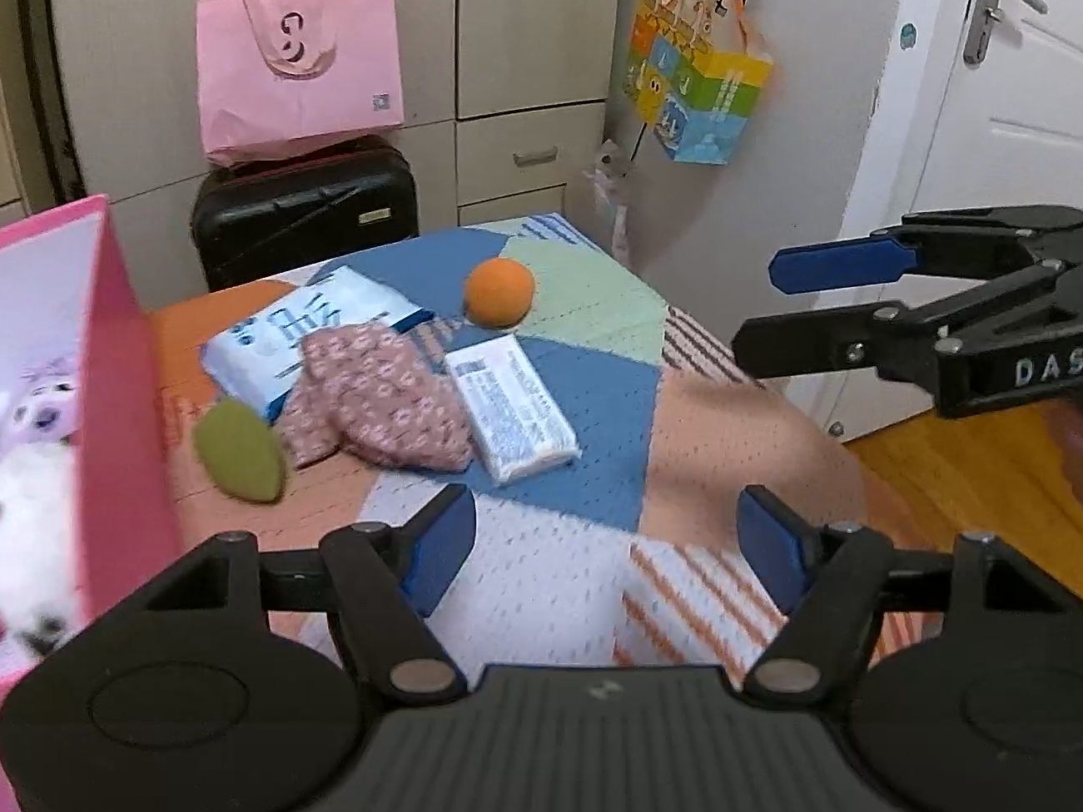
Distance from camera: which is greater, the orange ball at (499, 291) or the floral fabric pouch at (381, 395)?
My answer is the orange ball.

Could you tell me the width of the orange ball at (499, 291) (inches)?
The orange ball at (499, 291): about 1.7 in.

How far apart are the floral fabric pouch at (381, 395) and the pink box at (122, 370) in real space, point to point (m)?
Roughly 0.128 m.

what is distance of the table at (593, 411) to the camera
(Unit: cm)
Around 32.6 cm.

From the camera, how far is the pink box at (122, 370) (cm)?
21.9 cm from the camera.

